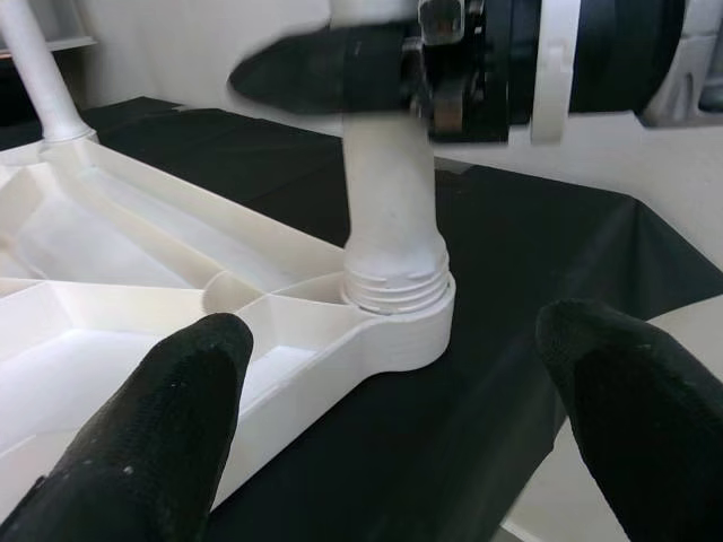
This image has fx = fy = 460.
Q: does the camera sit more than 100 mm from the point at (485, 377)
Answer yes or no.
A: Yes
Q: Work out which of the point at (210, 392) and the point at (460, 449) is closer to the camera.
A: point at (210, 392)
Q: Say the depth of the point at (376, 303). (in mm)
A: 231
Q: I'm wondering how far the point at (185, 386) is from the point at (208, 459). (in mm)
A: 12
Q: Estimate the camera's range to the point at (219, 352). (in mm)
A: 82
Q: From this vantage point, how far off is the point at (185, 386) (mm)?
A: 71
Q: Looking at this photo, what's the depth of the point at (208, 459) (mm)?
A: 73
